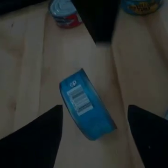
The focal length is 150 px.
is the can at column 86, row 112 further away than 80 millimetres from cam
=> yes
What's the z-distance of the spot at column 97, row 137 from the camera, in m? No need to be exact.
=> Depth: 0.16 metres.
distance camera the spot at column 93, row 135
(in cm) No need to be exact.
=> Close to 16 centimetres.
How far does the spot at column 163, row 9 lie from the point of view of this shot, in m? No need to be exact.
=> Roughly 0.28 metres.
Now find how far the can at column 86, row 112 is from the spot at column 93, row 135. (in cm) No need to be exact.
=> Estimated: 3 centimetres.
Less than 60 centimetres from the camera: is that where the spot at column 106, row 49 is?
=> yes
